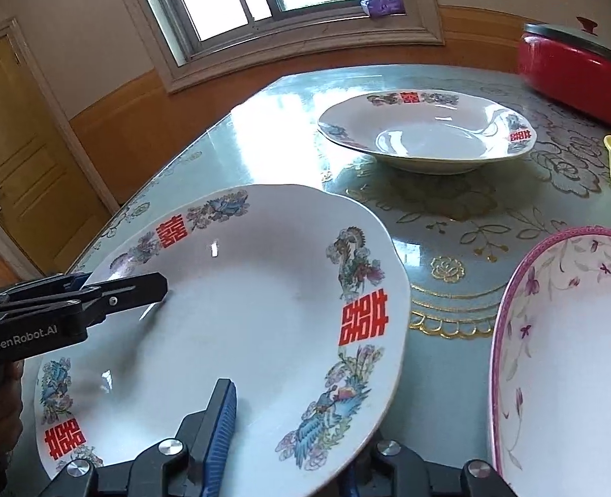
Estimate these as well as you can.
lens-to-surface at (366, 424) distance	7.5 centimetres
matching plate pixel	(426, 128)
camera depth of the surface at (126, 333)	16.4 centimetres
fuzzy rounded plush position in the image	no fuzzy rounded plush visible
